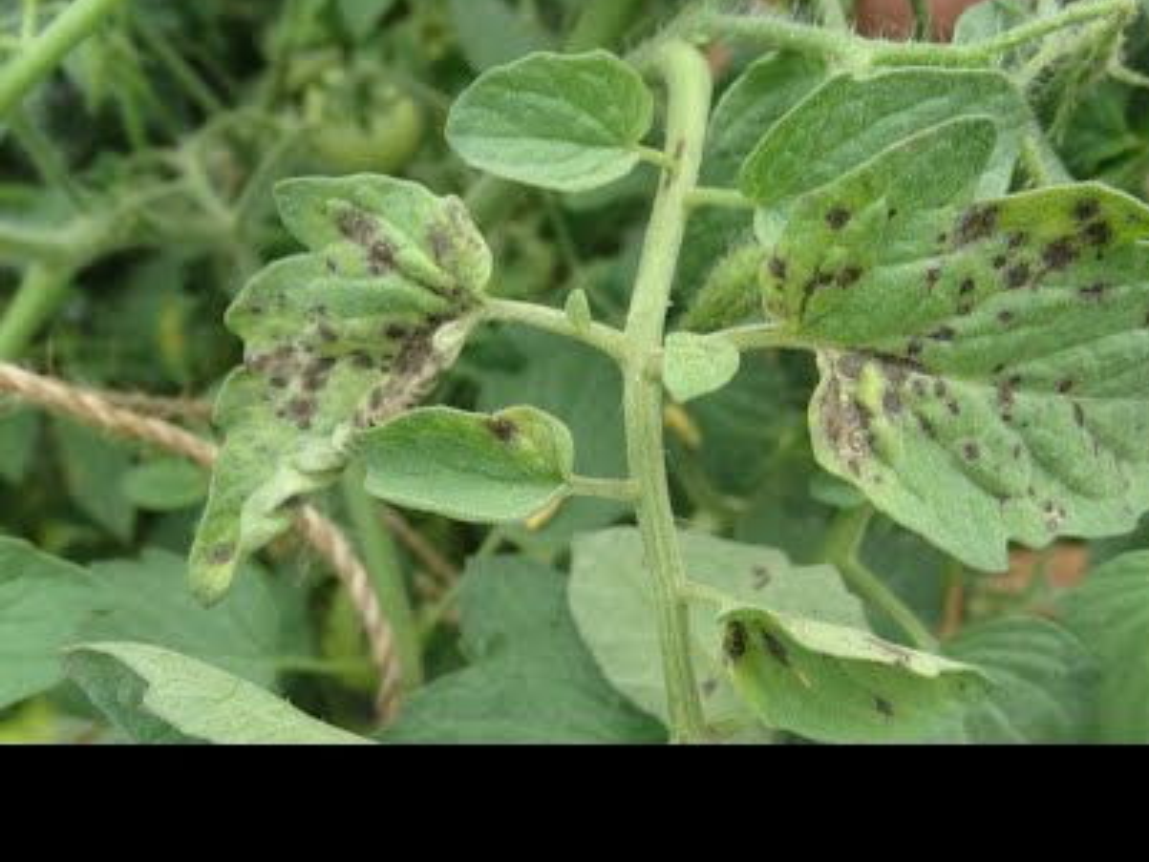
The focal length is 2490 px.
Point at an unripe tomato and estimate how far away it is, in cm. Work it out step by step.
Pixel: (362, 124)
Edge pixels: (308, 98), (419, 147)
Size in the image = √((419 - 308)² + (147 - 98)²) = 121 px
True size ≈ 3.4 cm
Distance from the camera = focal length · true size / size in the image = 2490 · 3.4 / 121 = 70.0 cm
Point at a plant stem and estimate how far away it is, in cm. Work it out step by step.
Pixel: (646, 382)
Edge pixels: (669, 44), (674, 737)
Size in the image = √((674 - 669)² + (737 - 44)²) = 693 px
True size ≈ 11.5 cm
Distance from the camera = focal length · true size / size in the image = 2490 · 11.5 / 693 = 41.3 cm
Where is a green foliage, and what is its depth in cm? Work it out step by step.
Pixel: (471, 462)
Edge pixels: (365, 459), (571, 465)
Size in the image = √((571 - 365)² + (465 - 459)²) = 206 px
True size ≈ 3.4 cm
Distance from the camera = focal length · true size / size in the image = 2490 · 3.4 / 206 = 41.1 cm
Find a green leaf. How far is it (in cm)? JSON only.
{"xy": [1001, 347], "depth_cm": 41.4}
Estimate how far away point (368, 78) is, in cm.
70.3
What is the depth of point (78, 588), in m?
0.463
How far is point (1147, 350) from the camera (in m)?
0.425
